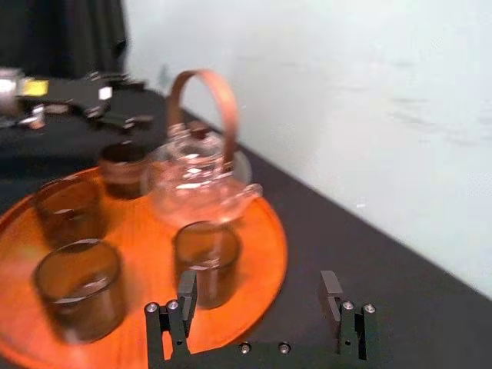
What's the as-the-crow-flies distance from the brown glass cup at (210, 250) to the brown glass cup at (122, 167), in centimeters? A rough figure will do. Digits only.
16

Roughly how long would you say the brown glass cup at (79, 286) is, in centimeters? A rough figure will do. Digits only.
8

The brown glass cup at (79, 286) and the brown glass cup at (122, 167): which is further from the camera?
brown glass cup at (122, 167)

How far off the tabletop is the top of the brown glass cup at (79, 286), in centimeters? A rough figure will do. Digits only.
6

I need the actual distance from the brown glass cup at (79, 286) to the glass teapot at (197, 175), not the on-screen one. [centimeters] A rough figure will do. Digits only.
16

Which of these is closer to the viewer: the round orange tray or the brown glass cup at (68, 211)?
brown glass cup

